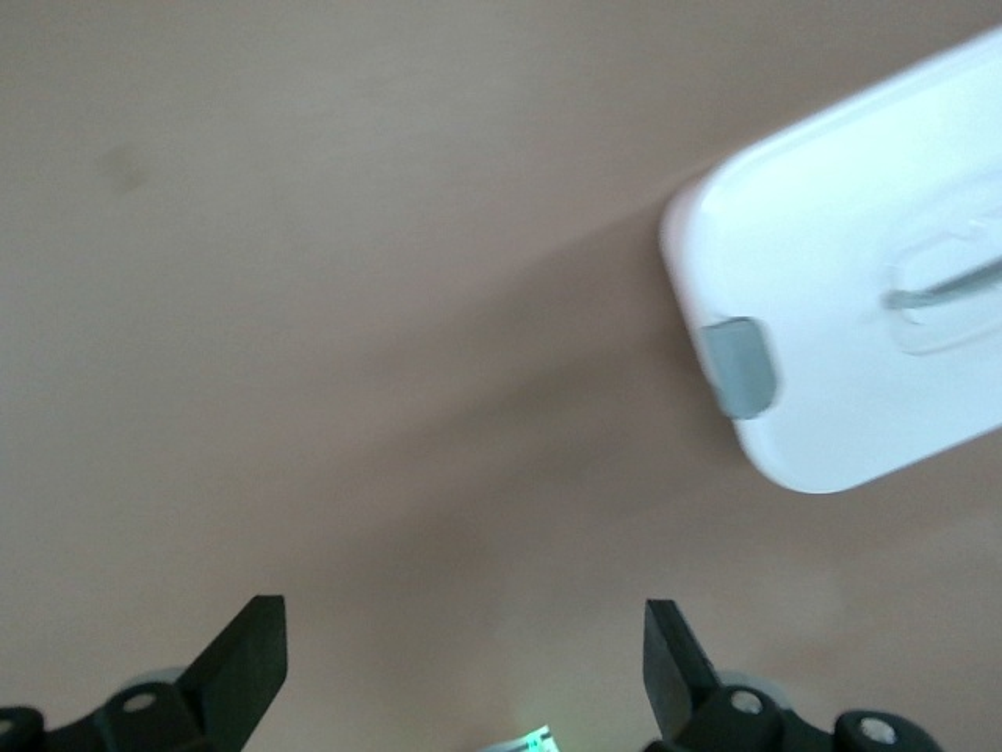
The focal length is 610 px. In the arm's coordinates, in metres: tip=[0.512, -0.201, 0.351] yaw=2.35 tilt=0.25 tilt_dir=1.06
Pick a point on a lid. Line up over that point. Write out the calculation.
Lid: at (833, 257)
Where the gripper would land: (461, 319)
Gap right in the picture ≈ 0.222 m
Gap up in the picture ≈ 0.064 m
Picture right, in the arm's axes = (cos(yaw), sin(yaw)) = (cos(2.35), sin(2.35)) = (-0.703, 0.711)
Picture up, in the arm's axes = (-sin(yaw), cos(yaw)) = (-0.711, -0.703)
Move = gap right · picture right + gap up · picture up = 0.222 · (-0.703, 0.711) + 0.064 · (-0.711, -0.703) = (-0.202, 0.113) m
New position = tip + move = (0.512, -0.201) + (-0.202, 0.113) = (0.310, -0.088) m
Length of the move = √((-0.202)² + 0.113²) = 0.231 m
Lined up before the move (within 0.02 m)? 0.231 ≥ 0.02, so no
